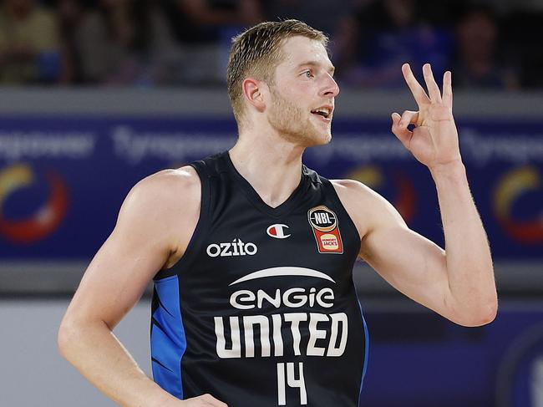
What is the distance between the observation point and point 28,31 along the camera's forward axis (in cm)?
1521

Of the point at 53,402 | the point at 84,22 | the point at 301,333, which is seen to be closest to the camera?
the point at 301,333

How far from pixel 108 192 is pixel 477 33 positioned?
13.9 feet

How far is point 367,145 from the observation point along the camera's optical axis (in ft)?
46.4

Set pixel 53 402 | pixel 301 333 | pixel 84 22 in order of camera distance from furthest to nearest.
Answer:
1. pixel 84 22
2. pixel 53 402
3. pixel 301 333

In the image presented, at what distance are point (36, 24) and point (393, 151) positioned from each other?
9.91 feet

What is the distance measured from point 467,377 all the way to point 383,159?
1.76m

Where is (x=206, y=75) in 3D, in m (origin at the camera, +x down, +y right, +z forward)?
(-0.97, -0.49, 15.28)

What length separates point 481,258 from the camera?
6812mm

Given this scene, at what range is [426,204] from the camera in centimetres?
1434

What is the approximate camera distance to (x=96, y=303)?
21.4 feet

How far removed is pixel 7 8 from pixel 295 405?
9089 millimetres

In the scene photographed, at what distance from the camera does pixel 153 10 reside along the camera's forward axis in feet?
52.2

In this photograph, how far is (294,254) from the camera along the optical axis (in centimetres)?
698

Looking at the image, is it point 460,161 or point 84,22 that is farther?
point 84,22

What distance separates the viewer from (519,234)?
14.6 m

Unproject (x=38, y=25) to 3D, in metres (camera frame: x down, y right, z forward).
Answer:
(-1.35, -1.77, 15.27)

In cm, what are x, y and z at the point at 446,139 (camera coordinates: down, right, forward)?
(-22, 60, 693)

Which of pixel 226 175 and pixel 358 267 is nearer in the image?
pixel 226 175

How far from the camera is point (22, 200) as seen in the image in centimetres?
1357

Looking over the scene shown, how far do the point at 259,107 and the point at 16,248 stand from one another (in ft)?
21.2

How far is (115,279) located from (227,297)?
449 millimetres
